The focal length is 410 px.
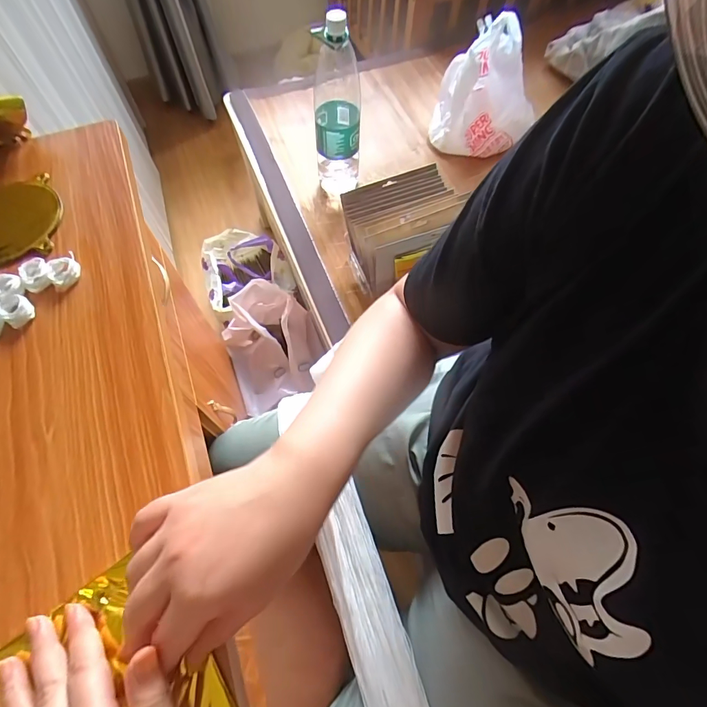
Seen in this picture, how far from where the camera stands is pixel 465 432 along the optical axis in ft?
1.249

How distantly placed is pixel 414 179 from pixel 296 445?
0.605m

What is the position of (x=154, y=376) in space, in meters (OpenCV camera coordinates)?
(-0.171, 0.019, 0.344)

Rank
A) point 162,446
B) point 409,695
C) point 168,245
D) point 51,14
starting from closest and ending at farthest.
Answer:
1. point 162,446
2. point 409,695
3. point 51,14
4. point 168,245

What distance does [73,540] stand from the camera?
11.43 inches

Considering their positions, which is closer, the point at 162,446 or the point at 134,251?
the point at 162,446

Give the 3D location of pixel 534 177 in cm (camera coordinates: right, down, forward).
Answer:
(10.9, -10.7, 24.9)

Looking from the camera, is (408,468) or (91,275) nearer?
(91,275)

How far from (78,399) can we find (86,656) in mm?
183

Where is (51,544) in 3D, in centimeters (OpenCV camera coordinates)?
(-21.8, 13.7, 29.0)

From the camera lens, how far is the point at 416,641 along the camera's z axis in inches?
17.92

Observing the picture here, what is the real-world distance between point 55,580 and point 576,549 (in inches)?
14.01

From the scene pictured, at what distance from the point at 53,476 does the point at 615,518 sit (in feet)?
1.297

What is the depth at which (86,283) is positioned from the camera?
1.270 ft

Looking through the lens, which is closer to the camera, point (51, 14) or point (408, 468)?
point (408, 468)

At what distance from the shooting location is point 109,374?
346mm

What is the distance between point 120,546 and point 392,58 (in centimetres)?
121.3

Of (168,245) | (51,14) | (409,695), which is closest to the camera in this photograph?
(409,695)

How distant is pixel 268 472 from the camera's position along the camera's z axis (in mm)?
263

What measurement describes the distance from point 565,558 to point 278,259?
0.940m

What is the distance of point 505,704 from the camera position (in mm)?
399

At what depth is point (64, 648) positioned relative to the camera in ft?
0.828

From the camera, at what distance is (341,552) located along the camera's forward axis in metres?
0.485
